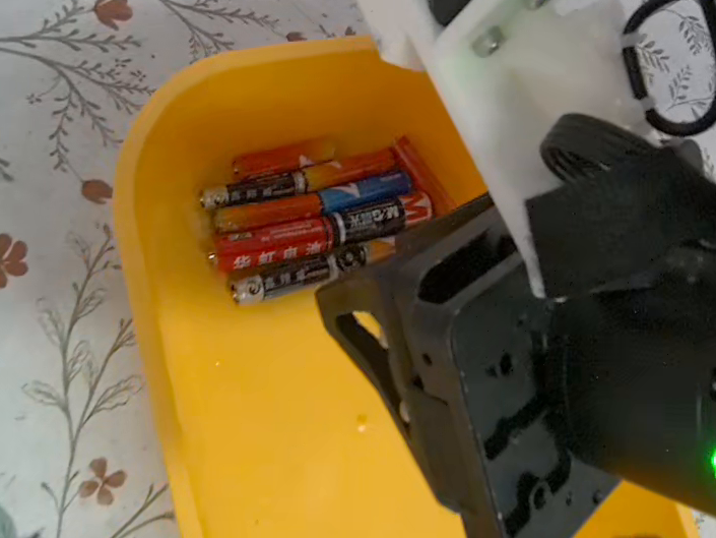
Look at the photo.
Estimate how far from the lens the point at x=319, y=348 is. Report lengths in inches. roughly 10.7 inches
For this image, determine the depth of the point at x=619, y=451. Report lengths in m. roughly 0.138 metres
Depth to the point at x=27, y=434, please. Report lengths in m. roughly 0.232 metres
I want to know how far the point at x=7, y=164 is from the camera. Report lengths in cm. roughly 24.5 centimetres
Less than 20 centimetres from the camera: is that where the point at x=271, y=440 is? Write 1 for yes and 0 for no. 0
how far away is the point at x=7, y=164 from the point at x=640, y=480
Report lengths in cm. roughly 22.3 centimetres
